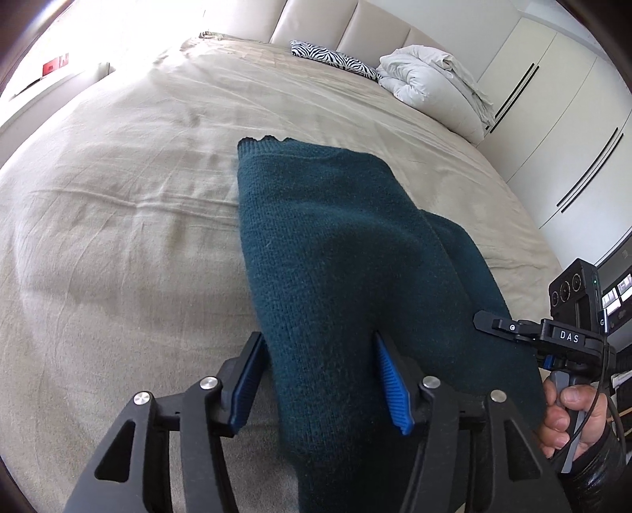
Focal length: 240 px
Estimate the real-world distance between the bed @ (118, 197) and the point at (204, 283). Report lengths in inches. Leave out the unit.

4.0

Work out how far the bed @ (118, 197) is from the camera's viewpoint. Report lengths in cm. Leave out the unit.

12.6

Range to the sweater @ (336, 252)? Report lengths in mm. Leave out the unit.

117

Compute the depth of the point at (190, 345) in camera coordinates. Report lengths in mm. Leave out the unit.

104

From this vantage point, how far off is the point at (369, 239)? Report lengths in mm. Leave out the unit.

132

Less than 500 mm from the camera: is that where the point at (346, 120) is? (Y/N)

Y

